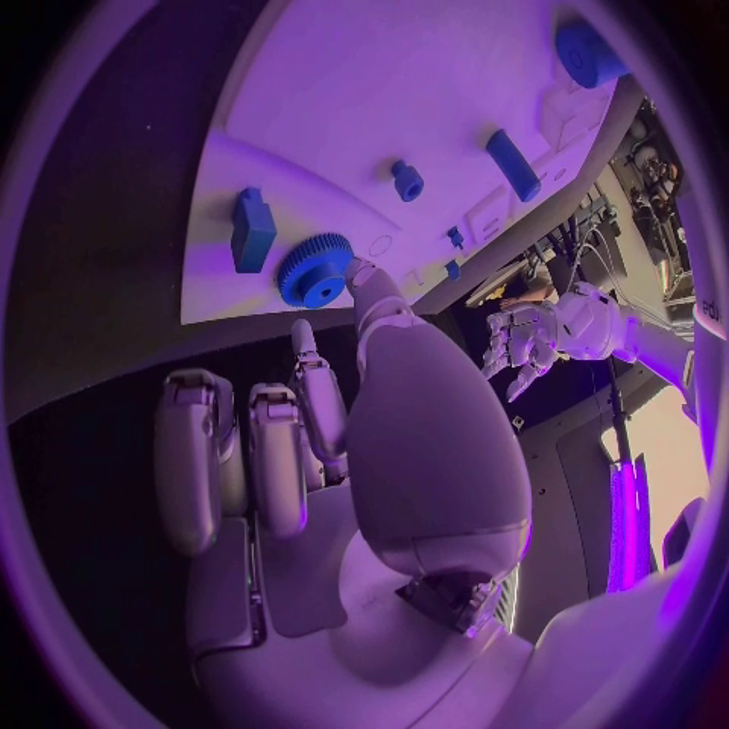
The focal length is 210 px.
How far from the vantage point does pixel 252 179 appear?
2.70 inches

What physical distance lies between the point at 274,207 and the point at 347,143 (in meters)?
0.044

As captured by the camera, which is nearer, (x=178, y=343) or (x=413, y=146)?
(x=413, y=146)

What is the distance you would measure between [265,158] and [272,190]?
0.050 feet

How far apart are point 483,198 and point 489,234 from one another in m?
0.098

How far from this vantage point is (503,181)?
0.465 feet

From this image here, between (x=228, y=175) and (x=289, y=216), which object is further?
(x=289, y=216)

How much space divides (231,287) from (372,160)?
4.26 inches

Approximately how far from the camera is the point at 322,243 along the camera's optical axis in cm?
12.1

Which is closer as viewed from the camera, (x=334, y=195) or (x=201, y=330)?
(x=334, y=195)

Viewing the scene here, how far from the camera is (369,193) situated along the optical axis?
97 millimetres

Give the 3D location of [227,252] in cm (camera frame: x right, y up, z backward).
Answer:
(-7.3, 4.9, -9.3)

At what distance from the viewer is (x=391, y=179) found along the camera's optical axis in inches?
3.68

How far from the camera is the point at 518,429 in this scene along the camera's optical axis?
84.45 inches

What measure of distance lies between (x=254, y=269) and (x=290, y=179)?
1.51 inches

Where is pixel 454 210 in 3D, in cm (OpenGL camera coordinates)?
(9.1, 11.7, -16.2)

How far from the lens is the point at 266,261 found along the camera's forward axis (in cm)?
11.8

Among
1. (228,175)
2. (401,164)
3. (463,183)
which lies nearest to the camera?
(228,175)

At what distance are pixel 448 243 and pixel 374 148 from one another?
0.195 meters

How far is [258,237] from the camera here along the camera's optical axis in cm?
7.0

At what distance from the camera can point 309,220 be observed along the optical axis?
107mm

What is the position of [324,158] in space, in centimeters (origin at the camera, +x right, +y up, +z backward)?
(-1.4, 6.7, -6.7)

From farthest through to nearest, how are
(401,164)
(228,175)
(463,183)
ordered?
(463,183)
(401,164)
(228,175)
